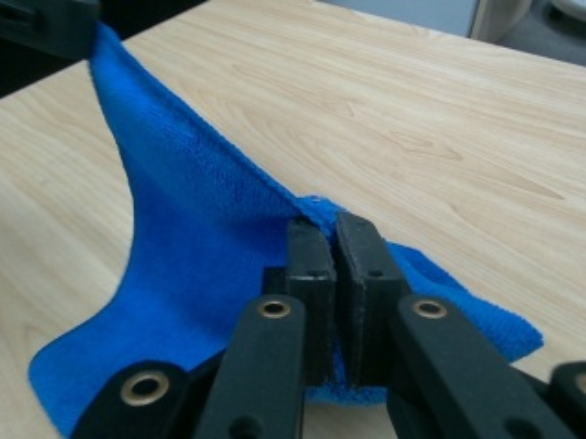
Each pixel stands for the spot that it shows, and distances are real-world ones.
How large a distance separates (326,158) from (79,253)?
190mm

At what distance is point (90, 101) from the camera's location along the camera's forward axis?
0.394m

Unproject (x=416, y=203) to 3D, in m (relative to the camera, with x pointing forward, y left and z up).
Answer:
(0.275, -0.085, 0.011)

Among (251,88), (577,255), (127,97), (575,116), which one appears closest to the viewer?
(127,97)

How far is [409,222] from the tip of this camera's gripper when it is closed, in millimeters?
167

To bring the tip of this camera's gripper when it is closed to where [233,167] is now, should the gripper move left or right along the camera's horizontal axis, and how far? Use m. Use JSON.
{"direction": "left", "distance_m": 0.027}

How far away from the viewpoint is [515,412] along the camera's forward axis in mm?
46

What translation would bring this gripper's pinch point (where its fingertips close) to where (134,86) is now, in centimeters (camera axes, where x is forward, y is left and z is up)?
(3.2, 6.6, 5.5)

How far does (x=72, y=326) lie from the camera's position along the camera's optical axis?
23.0 centimetres

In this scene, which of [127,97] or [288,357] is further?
[127,97]

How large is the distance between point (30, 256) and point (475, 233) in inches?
11.65

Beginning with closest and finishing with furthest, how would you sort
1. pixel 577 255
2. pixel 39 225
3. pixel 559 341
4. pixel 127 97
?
pixel 127 97
pixel 559 341
pixel 577 255
pixel 39 225

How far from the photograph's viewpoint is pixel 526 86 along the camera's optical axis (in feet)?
1.176

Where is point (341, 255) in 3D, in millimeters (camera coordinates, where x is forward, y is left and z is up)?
(90, -11, -8)

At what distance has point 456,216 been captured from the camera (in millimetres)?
265

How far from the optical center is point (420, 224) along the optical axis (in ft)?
0.864

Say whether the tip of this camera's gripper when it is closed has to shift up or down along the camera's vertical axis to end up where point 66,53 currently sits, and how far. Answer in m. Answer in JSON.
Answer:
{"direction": "up", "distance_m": 0.072}

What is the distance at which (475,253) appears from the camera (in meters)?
0.245

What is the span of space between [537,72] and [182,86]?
344 mm

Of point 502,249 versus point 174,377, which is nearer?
point 174,377

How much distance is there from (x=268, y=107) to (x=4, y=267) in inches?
9.46

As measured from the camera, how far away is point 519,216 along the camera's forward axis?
0.261 metres

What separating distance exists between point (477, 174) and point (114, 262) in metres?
0.260

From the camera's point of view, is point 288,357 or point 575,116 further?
point 575,116

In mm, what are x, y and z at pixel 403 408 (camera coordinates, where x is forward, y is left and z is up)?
(67, -19, -32)

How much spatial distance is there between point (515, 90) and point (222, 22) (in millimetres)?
345

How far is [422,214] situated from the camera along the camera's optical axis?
10.55 inches
